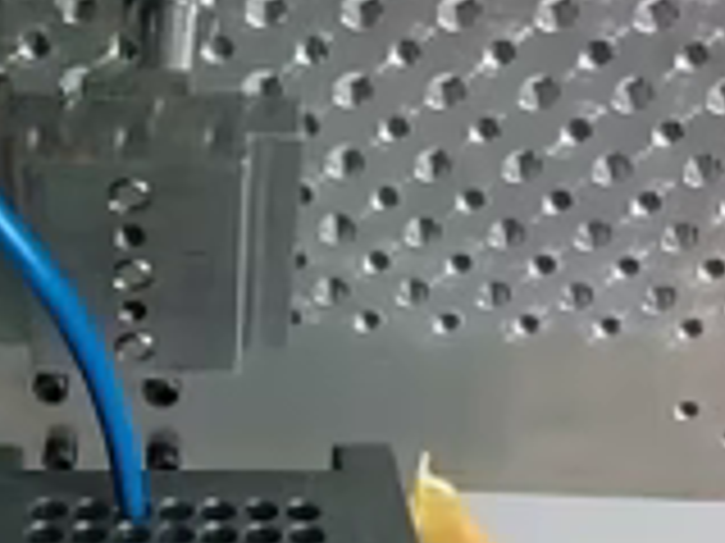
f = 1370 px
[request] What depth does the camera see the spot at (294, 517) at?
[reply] 4.6 inches, roughly.
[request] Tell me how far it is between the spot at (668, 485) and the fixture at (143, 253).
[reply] I'd say 9.9 inches.
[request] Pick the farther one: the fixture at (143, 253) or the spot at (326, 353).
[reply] The spot at (326, 353) is deeper.
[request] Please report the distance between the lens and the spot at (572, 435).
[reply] The spot at (572, 435) sits about 15.3 inches away.
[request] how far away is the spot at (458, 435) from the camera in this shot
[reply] Roughly 15.3 inches.
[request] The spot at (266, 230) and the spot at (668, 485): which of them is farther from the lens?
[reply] The spot at (668, 485) is the more distant one.
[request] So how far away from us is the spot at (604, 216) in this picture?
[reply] Roughly 13.3 inches from the viewpoint.
